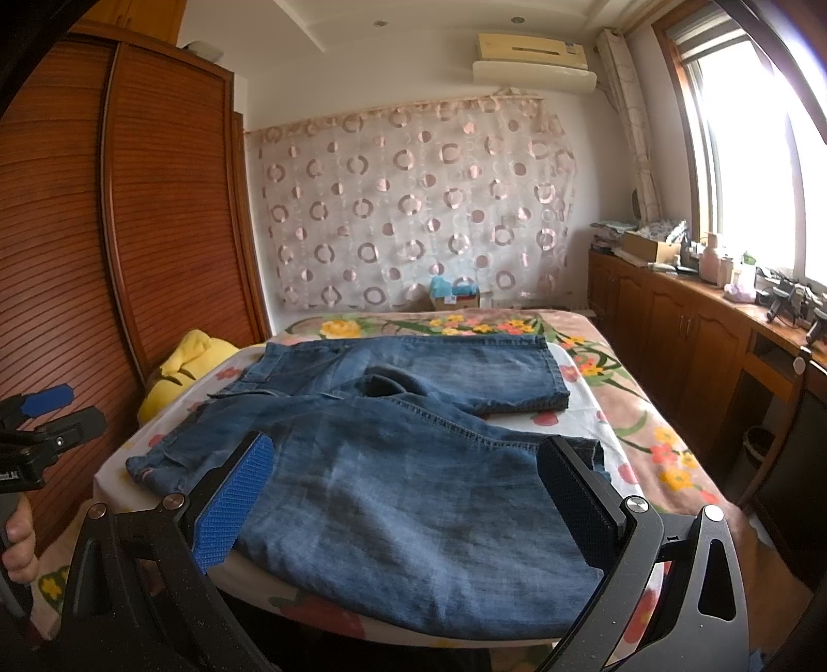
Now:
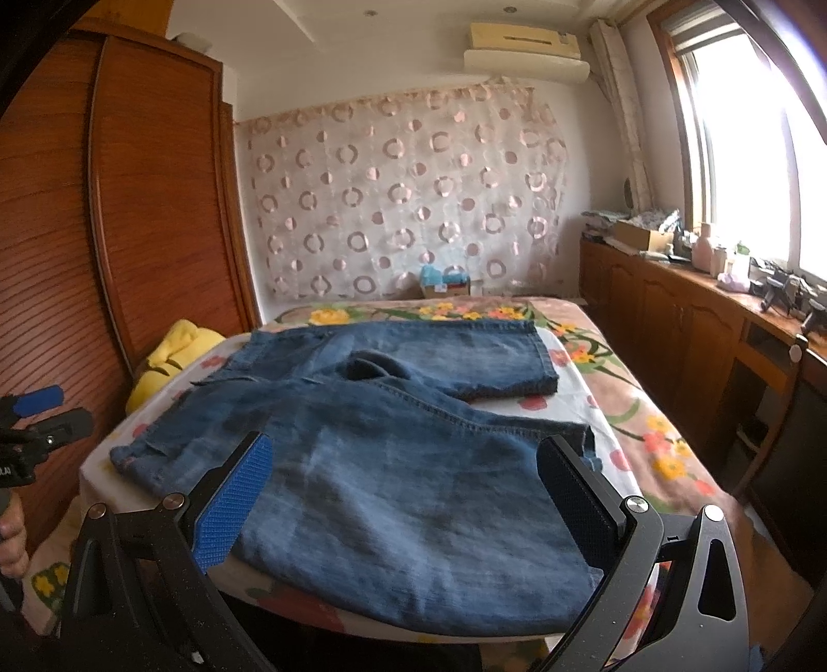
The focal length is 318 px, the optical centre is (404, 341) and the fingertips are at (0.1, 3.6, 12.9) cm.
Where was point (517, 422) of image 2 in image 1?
[530, 438]
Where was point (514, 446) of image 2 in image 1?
[527, 461]
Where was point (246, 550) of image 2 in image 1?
[271, 561]
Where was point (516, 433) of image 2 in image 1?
[529, 448]
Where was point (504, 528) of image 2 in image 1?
[519, 538]
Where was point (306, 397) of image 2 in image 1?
[327, 412]
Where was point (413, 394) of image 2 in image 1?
[430, 410]
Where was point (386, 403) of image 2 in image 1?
[405, 420]
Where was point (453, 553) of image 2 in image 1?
[471, 563]
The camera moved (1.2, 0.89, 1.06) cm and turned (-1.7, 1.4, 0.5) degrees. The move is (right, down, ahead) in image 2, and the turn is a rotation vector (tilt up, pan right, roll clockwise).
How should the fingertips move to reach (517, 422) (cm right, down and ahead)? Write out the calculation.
Same point in image 1: (530, 438)
Lens distortion: small
Without the rotation = (530, 438) rotated by (1.7, -1.4, -0.5) degrees = (521, 426)
Shift in x = 521 - 517 = 4 px, too small to triangulate
Depth: about 29.3 cm
Right of the camera: about 11.1 cm
Down from the camera: about 8.0 cm
From the fingertips = (right, down, depth) - fingertips = (11.1, 8.0, 29.3) - (0.1, 3.6, 12.9) = (11.0, 4.4, 16.4) cm
Between the fingers? no
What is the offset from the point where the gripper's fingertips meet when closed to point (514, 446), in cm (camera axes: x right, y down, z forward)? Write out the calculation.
Same point in image 1: (527, 461)
Lens distortion: too large to triangulate
Depth: about 26.3 cm
Right of the camera: about 9.9 cm
Down from the camera: about 9.5 cm
From the fingertips = (right, down, depth) - fingertips = (9.9, 9.5, 26.3) - (0.1, 3.6, 12.9) = (9.8, 5.9, 13.4) cm
Between the fingers? no
